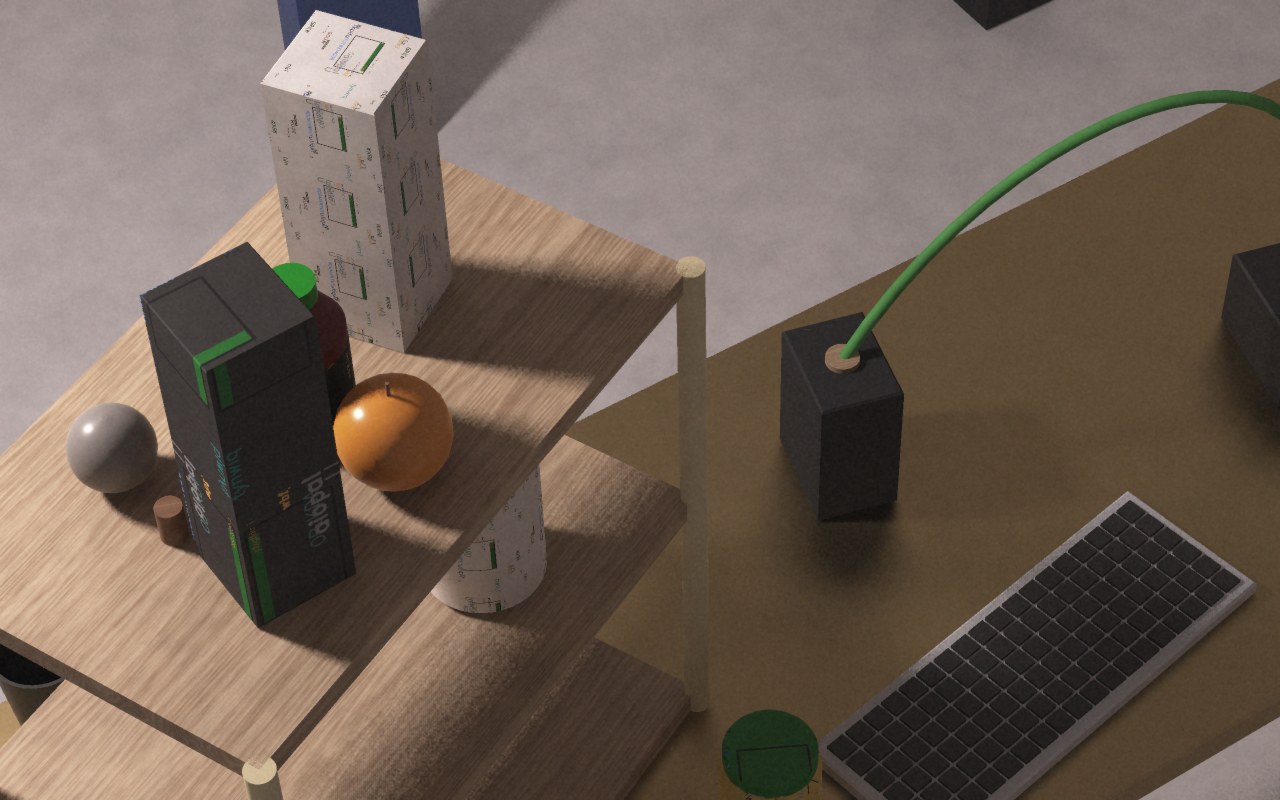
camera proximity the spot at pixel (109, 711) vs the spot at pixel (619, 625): the spot at pixel (109, 711)
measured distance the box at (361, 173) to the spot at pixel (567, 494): 0.39 m
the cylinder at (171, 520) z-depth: 1.65 m
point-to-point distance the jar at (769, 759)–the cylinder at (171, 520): 0.53 m
